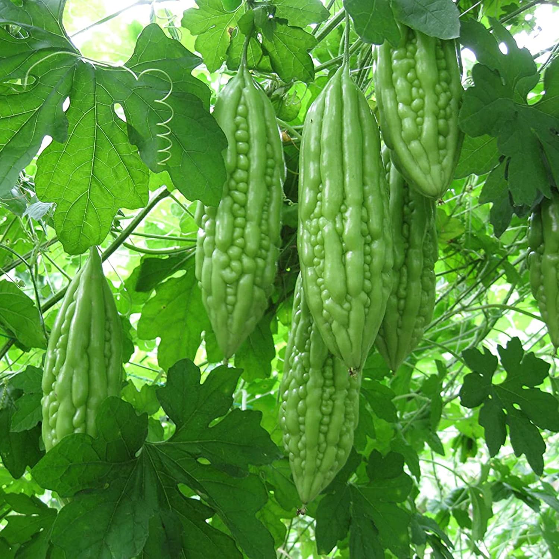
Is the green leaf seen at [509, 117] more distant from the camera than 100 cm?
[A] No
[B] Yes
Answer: A
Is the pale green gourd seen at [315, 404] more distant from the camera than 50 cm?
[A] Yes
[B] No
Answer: A
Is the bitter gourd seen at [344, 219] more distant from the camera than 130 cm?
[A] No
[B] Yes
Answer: A
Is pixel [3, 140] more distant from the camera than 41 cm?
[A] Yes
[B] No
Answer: A
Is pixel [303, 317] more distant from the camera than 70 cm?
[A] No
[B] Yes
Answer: B
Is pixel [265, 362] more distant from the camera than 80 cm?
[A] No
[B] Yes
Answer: B
